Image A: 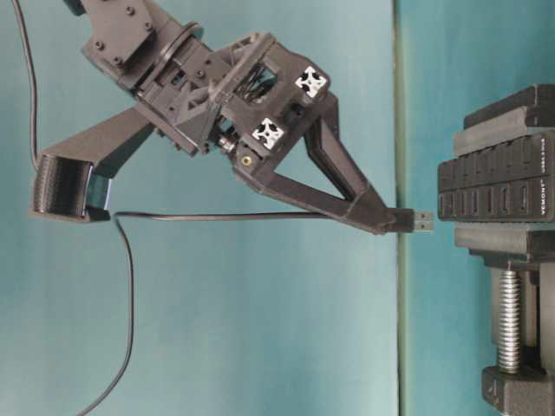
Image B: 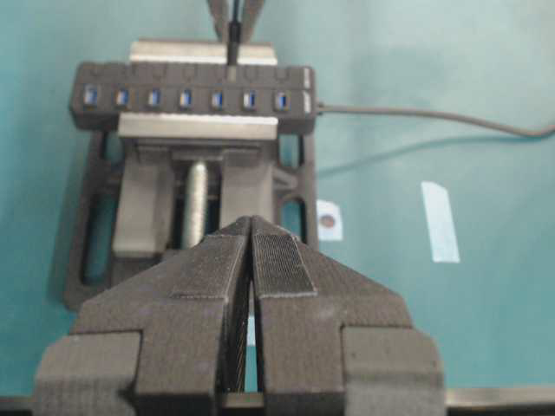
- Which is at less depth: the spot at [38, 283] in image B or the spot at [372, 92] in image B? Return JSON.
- {"estimate": "spot at [38, 283] in image B"}
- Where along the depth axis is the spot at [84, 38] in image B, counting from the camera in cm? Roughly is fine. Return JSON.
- {"estimate_cm": 44}
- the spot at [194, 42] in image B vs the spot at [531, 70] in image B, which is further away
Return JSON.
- {"estimate": "spot at [531, 70] in image B"}
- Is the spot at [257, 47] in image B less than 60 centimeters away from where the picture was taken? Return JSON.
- {"estimate": true}
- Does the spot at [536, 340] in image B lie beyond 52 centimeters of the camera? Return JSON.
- {"estimate": false}
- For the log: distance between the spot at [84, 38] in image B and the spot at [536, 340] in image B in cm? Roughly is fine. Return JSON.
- {"estimate_cm": 39}
